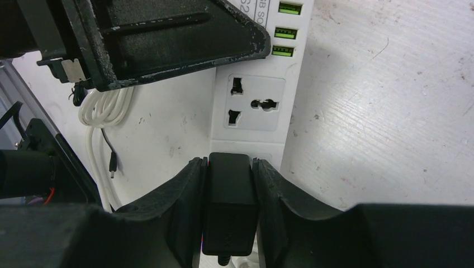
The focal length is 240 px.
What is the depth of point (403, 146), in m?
0.170
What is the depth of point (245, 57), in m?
0.126
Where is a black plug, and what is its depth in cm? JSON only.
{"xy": [231, 206], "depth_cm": 11.2}
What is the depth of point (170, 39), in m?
0.113
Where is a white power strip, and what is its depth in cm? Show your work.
Pixel: (255, 83)
Edges: (217, 69), (296, 84)
Apparent size = √((296 - 217)² + (84 - 69)²) = 80 px
Real size ≈ 4.6 cm
Distance from the camera = focal length · real size / apparent size = 240 · 4.6 / 80 = 13.8 cm
